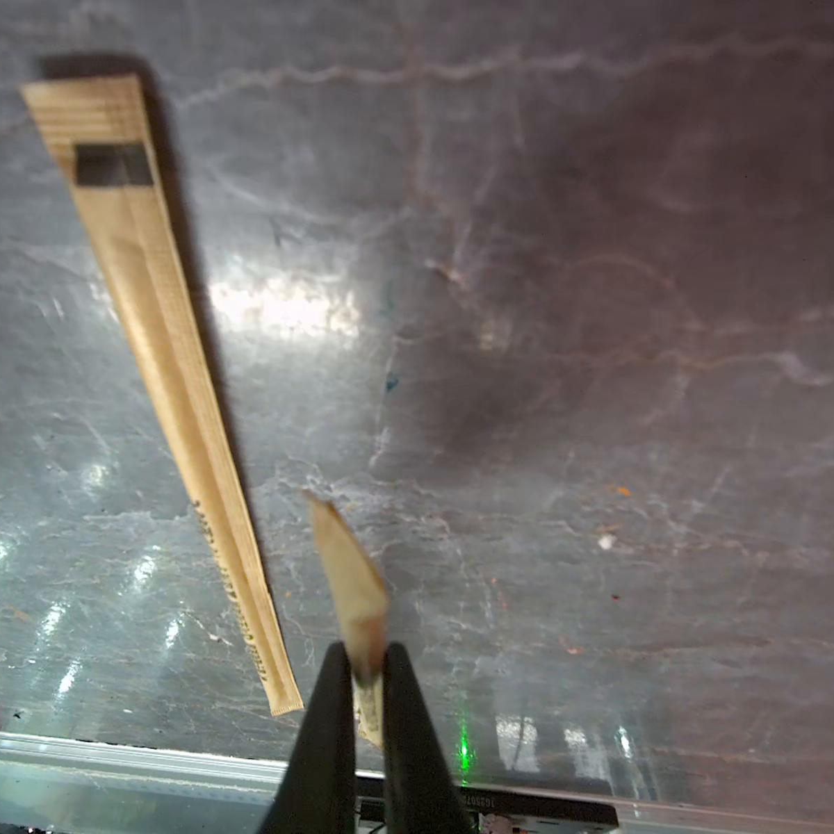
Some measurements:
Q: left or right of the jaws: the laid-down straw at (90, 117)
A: Left.
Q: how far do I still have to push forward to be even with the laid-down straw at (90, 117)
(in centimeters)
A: 0.8 centimeters.
